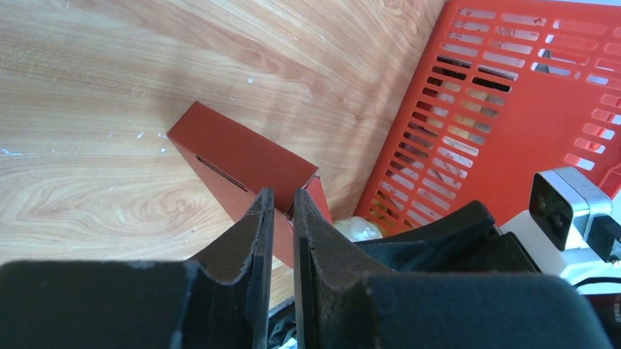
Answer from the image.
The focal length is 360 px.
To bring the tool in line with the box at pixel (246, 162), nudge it left.
